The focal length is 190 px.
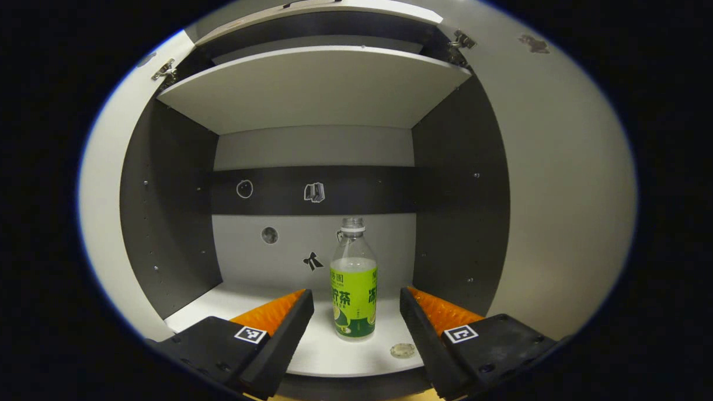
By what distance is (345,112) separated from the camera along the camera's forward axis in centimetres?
34.8

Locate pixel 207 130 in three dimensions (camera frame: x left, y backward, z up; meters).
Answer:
(0.360, -0.311, 0.194)

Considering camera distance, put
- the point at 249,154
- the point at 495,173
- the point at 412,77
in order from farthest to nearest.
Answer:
the point at 249,154 → the point at 412,77 → the point at 495,173

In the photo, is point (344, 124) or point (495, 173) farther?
point (344, 124)

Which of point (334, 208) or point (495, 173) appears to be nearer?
point (495, 173)

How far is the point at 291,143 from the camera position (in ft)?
1.308

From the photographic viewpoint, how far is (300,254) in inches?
15.66

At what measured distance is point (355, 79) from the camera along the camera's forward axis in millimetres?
229

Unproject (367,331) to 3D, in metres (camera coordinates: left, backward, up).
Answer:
(-0.016, -0.216, -0.224)

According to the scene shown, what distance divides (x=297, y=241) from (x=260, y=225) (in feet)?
0.318

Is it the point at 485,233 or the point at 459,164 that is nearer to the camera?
the point at 485,233

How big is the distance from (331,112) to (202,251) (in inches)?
18.04

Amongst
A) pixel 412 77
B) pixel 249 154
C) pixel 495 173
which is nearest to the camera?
pixel 495 173

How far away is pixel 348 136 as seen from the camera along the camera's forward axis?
0.414m

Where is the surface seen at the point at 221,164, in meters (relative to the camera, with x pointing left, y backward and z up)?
(0.339, -0.373, 0.105)

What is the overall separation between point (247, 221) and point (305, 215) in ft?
0.471

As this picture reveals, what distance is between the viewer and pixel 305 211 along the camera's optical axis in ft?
1.305

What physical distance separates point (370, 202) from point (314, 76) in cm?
30.6

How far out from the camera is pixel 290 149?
39.8 centimetres

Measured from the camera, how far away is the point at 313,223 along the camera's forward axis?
1.317 ft

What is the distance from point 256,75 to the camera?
0.184m

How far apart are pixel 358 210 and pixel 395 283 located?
224mm

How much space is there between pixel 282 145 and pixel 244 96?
0.174 m
